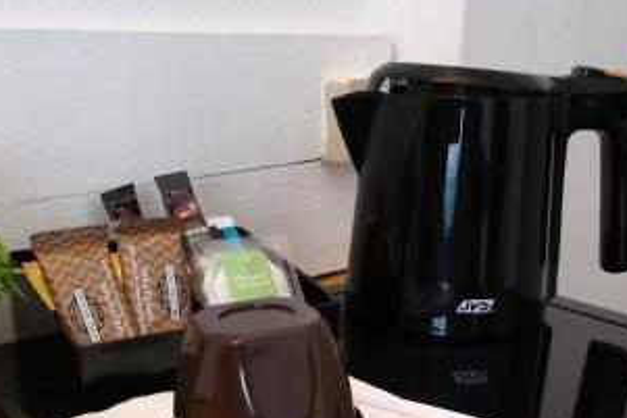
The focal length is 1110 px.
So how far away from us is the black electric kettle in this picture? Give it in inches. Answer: 25.2
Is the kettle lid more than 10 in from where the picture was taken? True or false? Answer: True.
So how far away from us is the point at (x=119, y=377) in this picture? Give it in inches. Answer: 22.5
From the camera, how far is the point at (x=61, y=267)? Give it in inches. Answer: 22.9
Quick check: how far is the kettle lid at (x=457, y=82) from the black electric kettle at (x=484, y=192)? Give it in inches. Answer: 2.6
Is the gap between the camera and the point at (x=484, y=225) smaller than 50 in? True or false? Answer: True.
